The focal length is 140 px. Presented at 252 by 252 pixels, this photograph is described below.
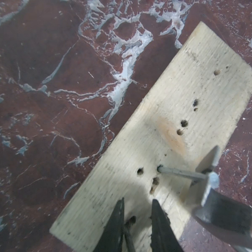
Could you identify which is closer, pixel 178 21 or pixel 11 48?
pixel 11 48

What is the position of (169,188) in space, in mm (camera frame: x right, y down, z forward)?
(33, 45, 105)

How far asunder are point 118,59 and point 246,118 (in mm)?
170

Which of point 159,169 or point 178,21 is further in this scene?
point 178,21

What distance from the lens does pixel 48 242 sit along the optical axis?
0.420 feet

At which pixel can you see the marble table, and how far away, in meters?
[23,109], 0.142 meters

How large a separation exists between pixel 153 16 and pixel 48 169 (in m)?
0.198

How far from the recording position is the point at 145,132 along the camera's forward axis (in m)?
0.110

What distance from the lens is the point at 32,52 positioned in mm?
150

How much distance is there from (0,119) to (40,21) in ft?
0.331

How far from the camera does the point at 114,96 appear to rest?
0.499 feet

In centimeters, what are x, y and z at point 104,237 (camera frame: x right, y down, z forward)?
(-0.9, 4.8, 6.6)

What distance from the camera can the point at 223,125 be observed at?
115mm

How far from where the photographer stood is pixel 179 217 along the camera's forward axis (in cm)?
10.3

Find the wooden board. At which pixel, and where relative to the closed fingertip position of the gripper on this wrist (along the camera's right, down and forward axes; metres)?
[186, 104], offset (0.044, -0.067, 0.021)

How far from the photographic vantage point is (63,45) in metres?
0.155

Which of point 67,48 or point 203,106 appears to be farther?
point 67,48

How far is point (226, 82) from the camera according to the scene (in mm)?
123

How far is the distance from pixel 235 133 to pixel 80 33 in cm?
20.9
